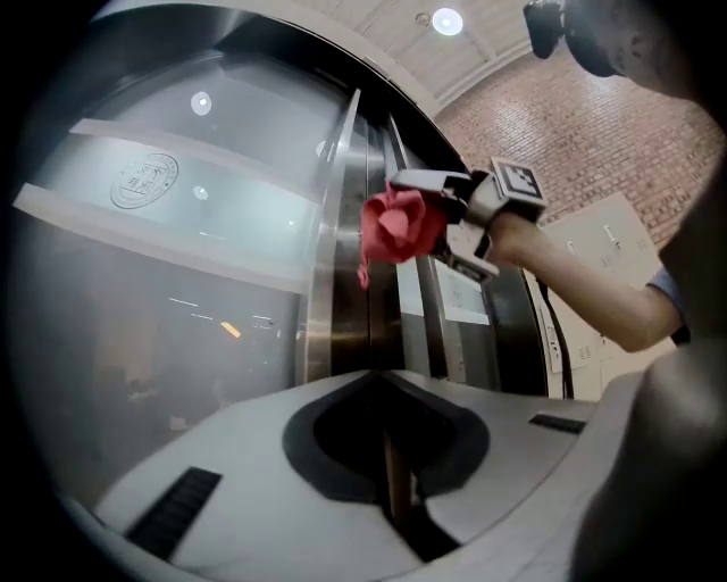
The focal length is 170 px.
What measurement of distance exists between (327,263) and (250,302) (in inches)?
4.64

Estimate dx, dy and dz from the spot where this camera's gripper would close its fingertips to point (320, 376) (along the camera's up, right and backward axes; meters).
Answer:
(-0.028, -0.051, -0.035)

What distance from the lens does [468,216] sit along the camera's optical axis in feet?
0.506

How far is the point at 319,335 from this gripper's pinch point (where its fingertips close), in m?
0.073

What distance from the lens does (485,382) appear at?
22.40 inches

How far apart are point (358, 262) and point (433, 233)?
0.521 feet

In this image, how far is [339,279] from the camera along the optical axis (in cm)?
28.0

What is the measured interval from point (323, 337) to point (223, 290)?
148 mm

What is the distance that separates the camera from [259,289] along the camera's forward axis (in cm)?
21.0

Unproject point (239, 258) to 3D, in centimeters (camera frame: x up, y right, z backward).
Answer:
(4.2, -17.7, -20.0)

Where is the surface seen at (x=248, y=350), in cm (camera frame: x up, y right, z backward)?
(-7.6, -14.8, -17.9)

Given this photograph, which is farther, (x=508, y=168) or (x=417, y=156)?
(x=417, y=156)

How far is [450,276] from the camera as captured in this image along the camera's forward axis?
605 millimetres

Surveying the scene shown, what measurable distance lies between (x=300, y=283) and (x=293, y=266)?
0.029 m

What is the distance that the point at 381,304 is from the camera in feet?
1.058

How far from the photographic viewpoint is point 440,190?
0.556 ft

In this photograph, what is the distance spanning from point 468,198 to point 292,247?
0.256m

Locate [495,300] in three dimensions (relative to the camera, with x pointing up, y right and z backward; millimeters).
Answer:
(-62, 710, -817)

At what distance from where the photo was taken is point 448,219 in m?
0.191

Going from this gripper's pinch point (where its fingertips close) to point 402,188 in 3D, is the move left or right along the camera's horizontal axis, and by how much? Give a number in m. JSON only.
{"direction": "right", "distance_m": 0.036}

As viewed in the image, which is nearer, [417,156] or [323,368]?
[323,368]

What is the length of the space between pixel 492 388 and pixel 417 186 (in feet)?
2.854

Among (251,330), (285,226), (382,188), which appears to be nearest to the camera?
(251,330)

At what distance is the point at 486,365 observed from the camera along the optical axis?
61.9 cm

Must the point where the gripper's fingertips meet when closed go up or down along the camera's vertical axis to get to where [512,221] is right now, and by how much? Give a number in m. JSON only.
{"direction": "up", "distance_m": 0.126}

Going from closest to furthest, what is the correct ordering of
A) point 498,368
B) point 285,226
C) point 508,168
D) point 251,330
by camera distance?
point 508,168
point 251,330
point 285,226
point 498,368

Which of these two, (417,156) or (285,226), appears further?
(417,156)
